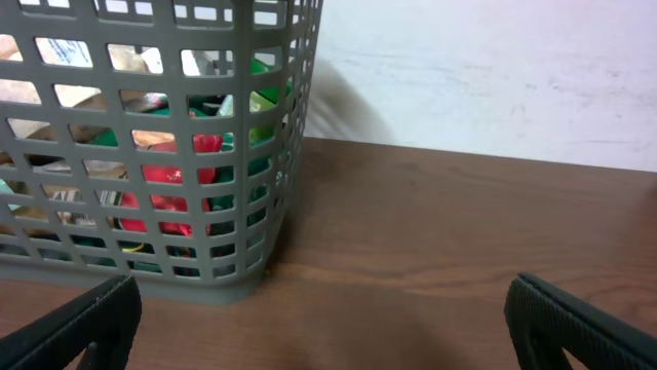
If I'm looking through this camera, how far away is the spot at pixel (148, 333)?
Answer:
26.5cm
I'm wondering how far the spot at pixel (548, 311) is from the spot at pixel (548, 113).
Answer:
60.3cm
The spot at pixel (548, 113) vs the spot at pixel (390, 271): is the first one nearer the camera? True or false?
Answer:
false
